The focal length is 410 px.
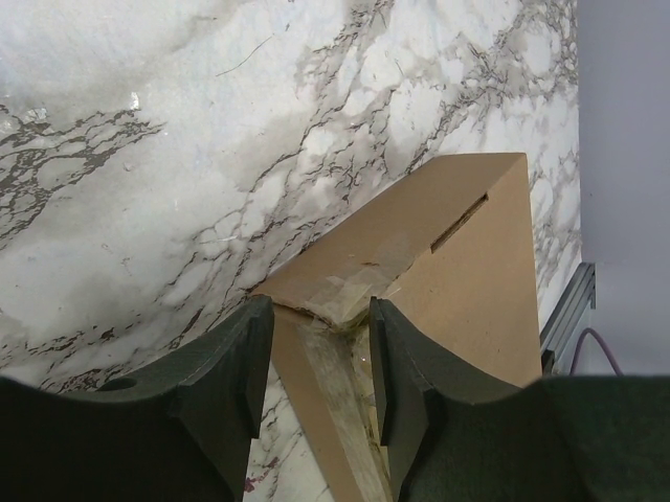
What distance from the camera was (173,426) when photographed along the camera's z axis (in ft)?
0.213

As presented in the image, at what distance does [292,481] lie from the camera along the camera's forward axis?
224 mm

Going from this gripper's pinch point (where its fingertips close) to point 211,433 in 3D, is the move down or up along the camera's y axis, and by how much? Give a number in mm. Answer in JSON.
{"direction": "down", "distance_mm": 18}

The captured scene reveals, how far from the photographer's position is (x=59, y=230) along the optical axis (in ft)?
0.432

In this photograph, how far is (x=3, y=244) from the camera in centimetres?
12.2

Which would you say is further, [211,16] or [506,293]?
[506,293]

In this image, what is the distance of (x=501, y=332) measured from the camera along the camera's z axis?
25.8 centimetres

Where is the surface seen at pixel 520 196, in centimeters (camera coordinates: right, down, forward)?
(11.2, -3.7, 25.1)

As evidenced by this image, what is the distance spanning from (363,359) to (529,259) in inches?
6.86

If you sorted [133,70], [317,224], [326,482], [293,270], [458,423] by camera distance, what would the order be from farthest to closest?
[326,482] > [317,224] > [293,270] > [133,70] > [458,423]

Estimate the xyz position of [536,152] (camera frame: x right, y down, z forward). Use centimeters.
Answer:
(21.6, -11.3, 44.4)

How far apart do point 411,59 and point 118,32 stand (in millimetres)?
179

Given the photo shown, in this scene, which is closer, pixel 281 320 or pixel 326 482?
pixel 281 320

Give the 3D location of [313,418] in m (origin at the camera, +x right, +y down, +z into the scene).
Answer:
(-0.012, 0.080, 0.201)

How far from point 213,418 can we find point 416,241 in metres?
0.129

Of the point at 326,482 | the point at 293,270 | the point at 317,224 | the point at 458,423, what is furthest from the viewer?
the point at 326,482

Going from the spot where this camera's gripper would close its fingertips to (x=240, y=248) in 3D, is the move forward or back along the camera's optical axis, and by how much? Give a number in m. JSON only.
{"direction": "forward", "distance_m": 0.033}

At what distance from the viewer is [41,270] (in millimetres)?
129

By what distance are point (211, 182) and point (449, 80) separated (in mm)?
208

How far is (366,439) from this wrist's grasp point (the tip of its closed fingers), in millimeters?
63

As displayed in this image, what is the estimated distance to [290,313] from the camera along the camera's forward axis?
16.5cm

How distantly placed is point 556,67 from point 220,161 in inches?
17.76

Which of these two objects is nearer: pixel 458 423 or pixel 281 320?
pixel 458 423

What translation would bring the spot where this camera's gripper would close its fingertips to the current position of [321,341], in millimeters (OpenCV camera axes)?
(1, 13, 3)

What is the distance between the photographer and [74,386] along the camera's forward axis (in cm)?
14.0

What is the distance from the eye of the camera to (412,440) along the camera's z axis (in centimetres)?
7.5

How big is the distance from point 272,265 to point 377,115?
0.366 ft
